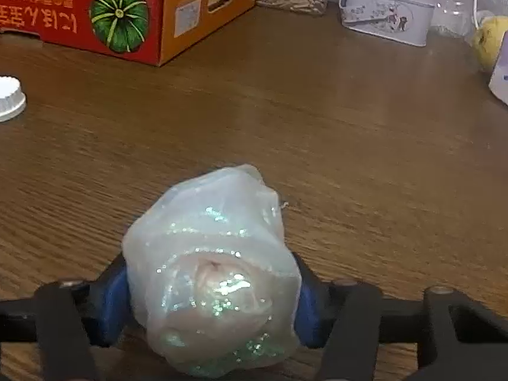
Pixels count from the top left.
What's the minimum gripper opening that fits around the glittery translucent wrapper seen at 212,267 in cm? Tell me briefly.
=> Something like 4.4 centimetres.
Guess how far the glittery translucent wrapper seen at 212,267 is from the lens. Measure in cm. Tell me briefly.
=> Its depth is about 10.8 centimetres.
